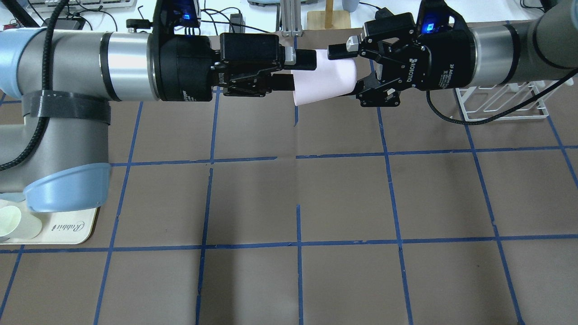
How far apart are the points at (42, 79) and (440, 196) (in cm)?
82.5
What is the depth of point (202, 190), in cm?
86.2
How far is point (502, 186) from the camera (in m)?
0.819
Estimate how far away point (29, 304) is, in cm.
76.5
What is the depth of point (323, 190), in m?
0.838
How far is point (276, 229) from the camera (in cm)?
80.2
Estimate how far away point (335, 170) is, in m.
0.861
